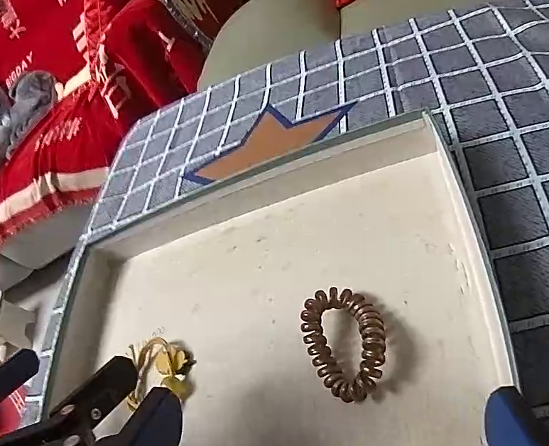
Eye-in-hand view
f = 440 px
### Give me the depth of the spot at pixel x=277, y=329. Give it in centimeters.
23.8 centimeters.

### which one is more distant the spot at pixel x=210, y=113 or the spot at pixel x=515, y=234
The spot at pixel x=210, y=113.

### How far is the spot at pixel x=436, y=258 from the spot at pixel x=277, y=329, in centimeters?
9.5 centimeters.

